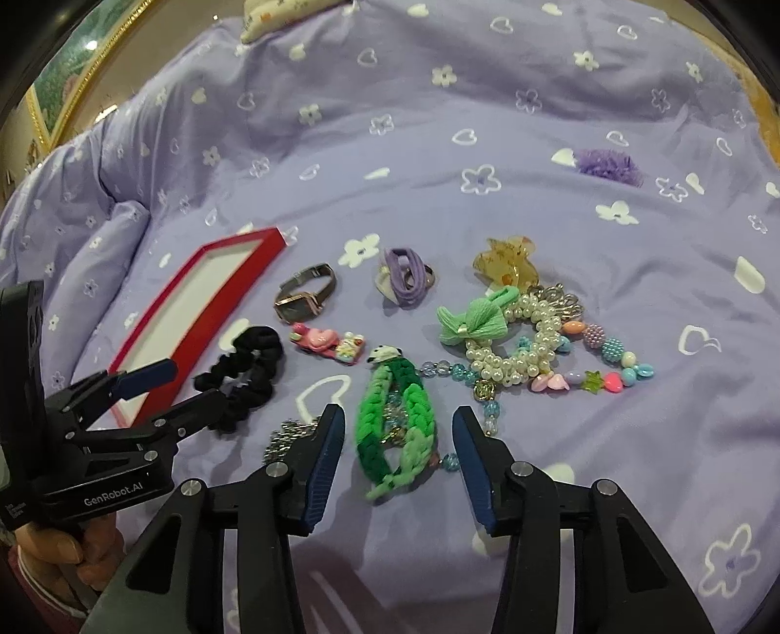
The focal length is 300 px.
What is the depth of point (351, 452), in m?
0.149
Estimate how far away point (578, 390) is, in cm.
13.4
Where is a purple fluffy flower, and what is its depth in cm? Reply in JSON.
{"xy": [607, 165], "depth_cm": 21.4}
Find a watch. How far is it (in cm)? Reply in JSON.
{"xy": [305, 295], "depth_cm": 23.0}
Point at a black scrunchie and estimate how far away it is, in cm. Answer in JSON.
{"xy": [250, 365], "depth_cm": 20.7}
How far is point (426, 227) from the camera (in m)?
0.260
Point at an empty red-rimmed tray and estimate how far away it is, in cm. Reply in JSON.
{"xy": [161, 312], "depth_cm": 36.2}
